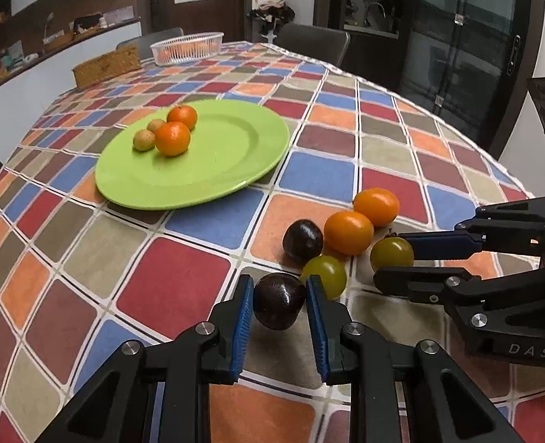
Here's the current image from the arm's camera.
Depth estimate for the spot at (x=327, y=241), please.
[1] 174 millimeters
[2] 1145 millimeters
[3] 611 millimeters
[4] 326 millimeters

1

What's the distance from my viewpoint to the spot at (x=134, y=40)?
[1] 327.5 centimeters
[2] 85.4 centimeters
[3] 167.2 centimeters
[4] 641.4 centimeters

2

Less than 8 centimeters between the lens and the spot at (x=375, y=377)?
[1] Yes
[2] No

1

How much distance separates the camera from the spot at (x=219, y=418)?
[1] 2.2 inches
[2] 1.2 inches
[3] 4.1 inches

3

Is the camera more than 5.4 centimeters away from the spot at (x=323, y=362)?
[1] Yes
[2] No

1

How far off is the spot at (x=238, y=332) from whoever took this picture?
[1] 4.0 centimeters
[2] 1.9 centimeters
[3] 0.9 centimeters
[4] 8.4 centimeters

4

